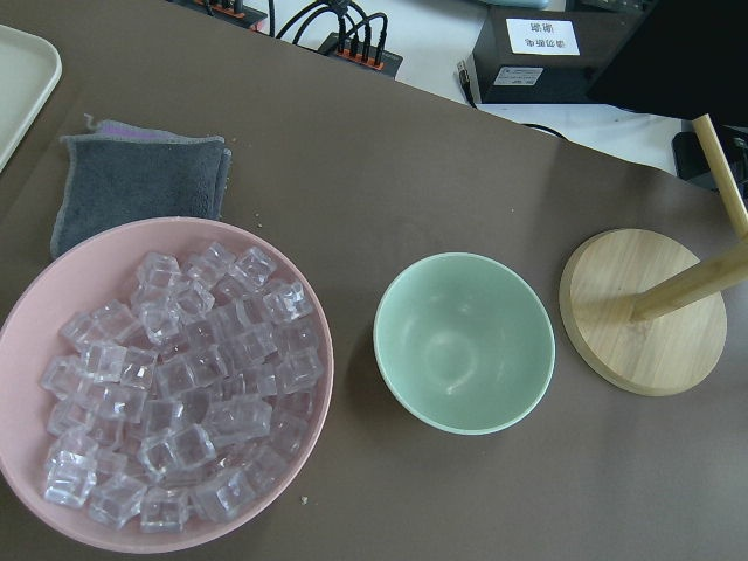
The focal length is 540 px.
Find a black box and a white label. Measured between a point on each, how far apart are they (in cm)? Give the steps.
Black box: pixel (549, 85), depth ≈ 63.9 cm
White label: pixel (544, 35), depth ≈ 61.9 cm
Difference across the image ≈ 5.2 cm
Depth difference = 63.9 − 61.9 = 2.0 cm
Distance = √(difference across the image² + depth difference²) = √(5.2² + 2.0²) = 5.6 cm
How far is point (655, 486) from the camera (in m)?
0.429
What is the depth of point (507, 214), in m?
0.495
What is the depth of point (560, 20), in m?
0.630
